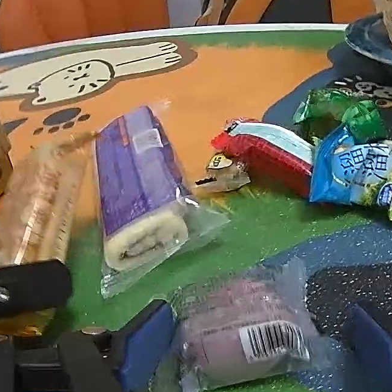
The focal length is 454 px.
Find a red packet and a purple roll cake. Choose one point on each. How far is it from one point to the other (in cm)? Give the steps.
Red packet: at (277, 159), depth: about 22.8 cm
Purple roll cake: at (140, 189), depth: about 21.1 cm
Gap in the image plane: about 6.7 cm
Depth gap = 22.8 - 21.1 = 1.7 cm
Distance = sqrt(gap in the image plane^2 + depth gap^2) = sqrt(6.7^2 + 1.7^2) = 6.9 cm
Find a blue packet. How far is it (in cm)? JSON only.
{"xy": [362, 177], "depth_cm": 21.1}
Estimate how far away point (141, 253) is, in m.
0.197
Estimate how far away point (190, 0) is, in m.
1.118
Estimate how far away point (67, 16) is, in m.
1.065
